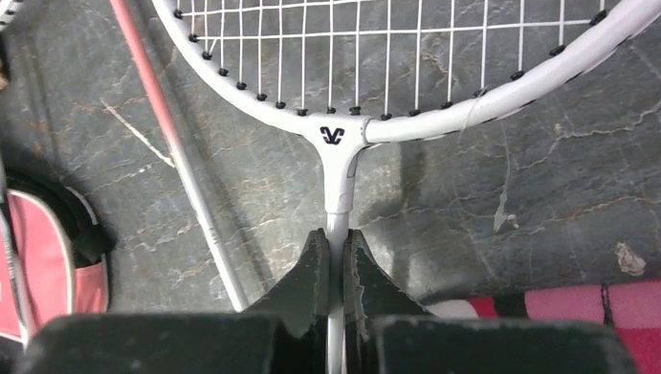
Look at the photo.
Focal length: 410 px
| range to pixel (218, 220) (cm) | 20.8 |
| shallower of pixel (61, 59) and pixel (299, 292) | pixel (299, 292) |
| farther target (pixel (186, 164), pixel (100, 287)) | pixel (100, 287) |
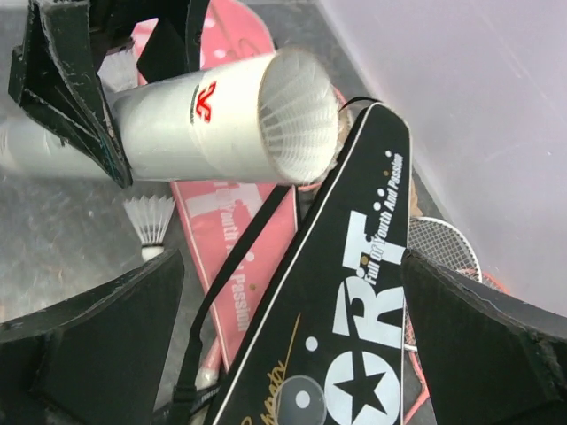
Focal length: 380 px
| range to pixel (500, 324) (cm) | 7.6 |
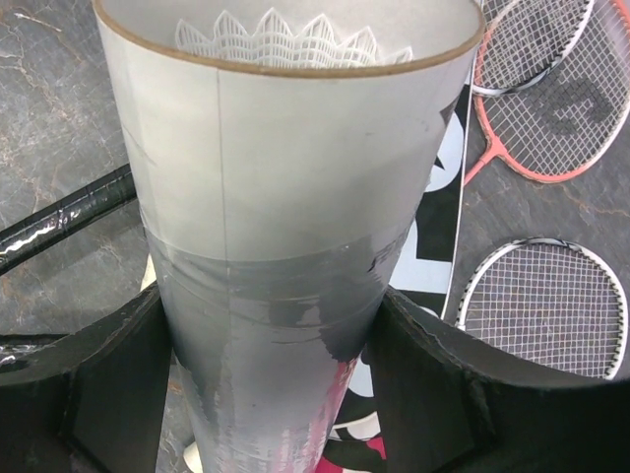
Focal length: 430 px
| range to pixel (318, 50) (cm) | 11.2 |
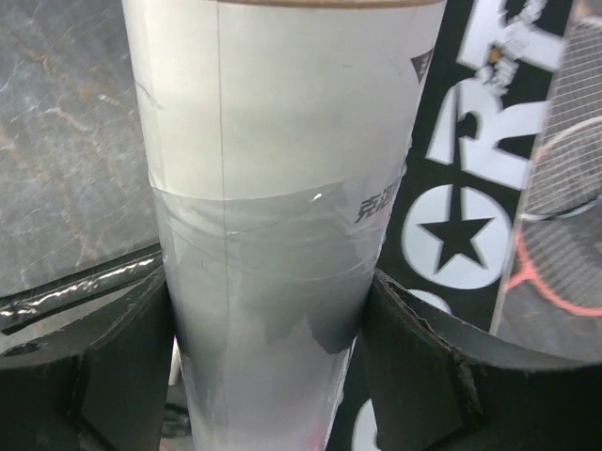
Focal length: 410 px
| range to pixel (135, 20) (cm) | 7.7 |
